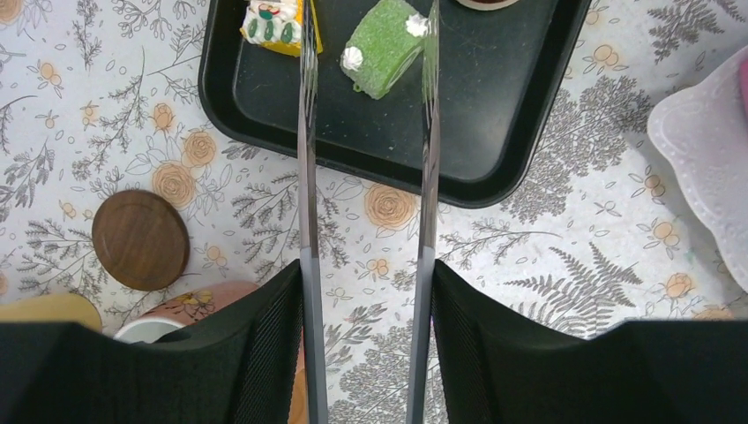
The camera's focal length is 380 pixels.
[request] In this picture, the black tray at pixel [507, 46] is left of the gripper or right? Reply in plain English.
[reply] Compared with the jaws, the black tray at pixel [507, 46] is off to the right.
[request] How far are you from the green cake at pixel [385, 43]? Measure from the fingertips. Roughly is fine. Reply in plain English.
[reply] Straight-line range from the fingertips to the green cake at pixel [385, 43]: 14 cm.
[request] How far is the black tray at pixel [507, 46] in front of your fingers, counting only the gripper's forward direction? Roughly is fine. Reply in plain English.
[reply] Counting only the direction the gripper points, the black tray at pixel [507, 46] is ahead of the jaw tips by 17 cm.
